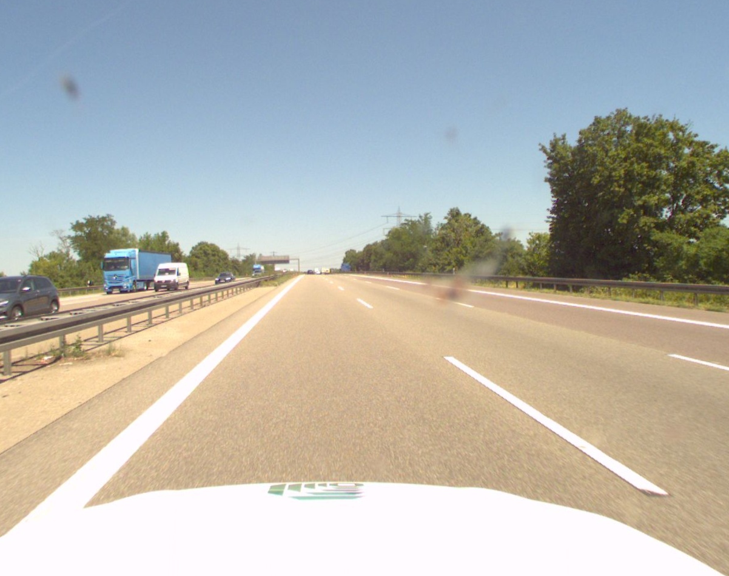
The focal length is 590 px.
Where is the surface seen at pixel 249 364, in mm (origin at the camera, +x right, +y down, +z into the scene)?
(-1851, 1174, 9156)

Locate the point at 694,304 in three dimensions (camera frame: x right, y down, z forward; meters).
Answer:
(10.77, 0.50, 20.76)

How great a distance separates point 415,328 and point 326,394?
25.7 feet

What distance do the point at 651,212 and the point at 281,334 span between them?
27.2 m

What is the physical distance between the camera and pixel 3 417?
593cm

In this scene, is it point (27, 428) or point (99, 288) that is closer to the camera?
point (27, 428)

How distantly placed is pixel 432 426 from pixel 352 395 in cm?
151

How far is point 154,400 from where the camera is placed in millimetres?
6617

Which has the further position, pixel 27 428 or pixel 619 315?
pixel 619 315

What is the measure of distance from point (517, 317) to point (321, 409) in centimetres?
1238

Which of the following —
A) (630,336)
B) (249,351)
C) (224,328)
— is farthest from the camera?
(224,328)

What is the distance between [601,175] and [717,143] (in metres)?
5.94

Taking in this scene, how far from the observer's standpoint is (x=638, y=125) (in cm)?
3441

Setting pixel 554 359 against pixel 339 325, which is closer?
pixel 554 359

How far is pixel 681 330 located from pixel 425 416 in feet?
33.7

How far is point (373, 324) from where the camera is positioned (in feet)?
51.2

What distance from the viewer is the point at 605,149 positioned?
34.7 meters

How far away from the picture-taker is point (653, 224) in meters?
31.8

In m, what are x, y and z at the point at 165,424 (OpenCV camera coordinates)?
(-2.01, 1.34, 5.76)

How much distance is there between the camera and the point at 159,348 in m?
11.1

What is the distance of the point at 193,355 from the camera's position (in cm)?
1011

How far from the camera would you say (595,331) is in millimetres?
13987

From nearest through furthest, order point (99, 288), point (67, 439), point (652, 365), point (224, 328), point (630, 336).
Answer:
1. point (67, 439)
2. point (652, 365)
3. point (630, 336)
4. point (224, 328)
5. point (99, 288)
